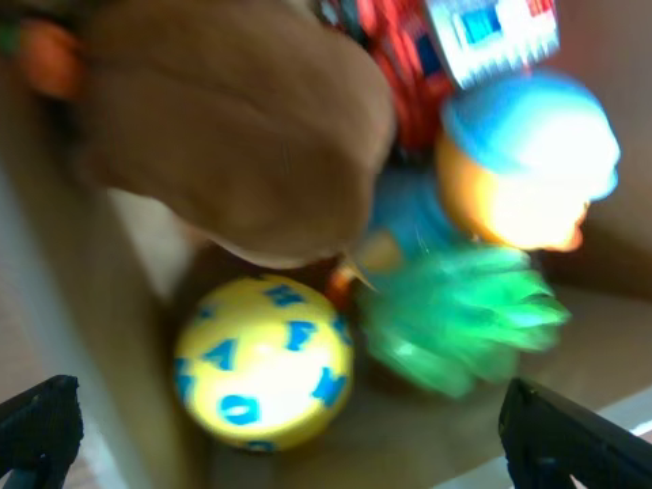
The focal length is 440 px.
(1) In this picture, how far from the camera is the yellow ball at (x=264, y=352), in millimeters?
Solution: about 147 millimeters
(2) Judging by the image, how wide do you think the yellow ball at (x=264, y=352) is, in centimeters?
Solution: about 6.0 centimeters
